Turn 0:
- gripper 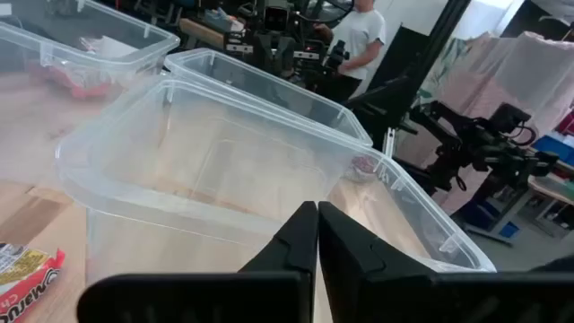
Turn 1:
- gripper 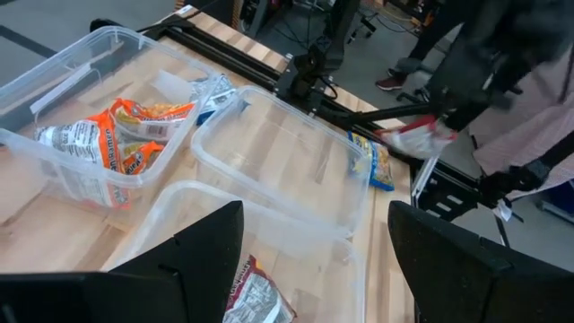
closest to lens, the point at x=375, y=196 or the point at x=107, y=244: point at x=107, y=244
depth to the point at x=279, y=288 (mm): 458
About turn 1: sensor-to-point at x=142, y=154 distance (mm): 405
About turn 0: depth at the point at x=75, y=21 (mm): 413
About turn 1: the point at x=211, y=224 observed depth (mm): 84
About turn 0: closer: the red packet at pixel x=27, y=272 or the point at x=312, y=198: red packet at pixel x=27, y=272
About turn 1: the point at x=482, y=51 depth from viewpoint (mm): 416
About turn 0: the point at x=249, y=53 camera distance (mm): 542
